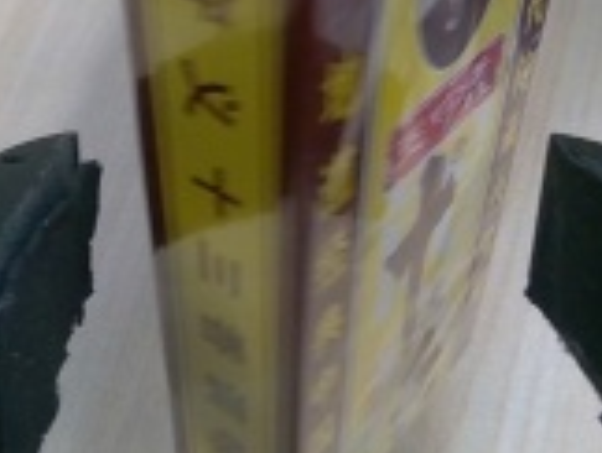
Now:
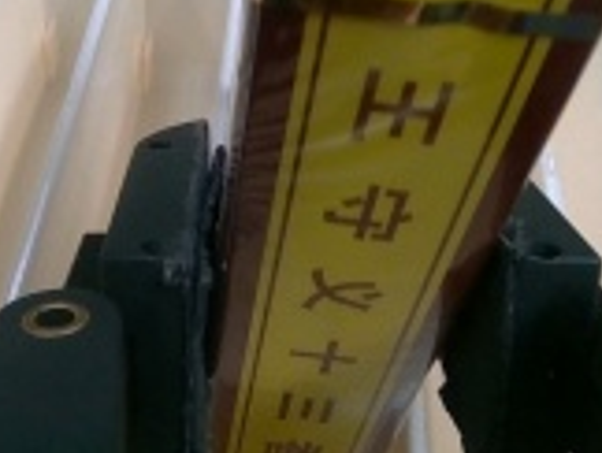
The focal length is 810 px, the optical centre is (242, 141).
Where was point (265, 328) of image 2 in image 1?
moved
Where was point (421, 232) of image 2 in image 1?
moved
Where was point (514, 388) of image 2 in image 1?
on the gripper
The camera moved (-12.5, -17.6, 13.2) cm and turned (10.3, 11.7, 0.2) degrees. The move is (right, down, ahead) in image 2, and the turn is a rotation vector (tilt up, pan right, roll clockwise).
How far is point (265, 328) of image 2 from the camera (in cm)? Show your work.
In image 1: it moved, so can't triangulate
Estimated depth ≈ 8.1 cm
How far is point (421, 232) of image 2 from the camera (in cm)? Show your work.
In image 1: it moved, so can't triangulate
Estimated depth ≈ 7.1 cm
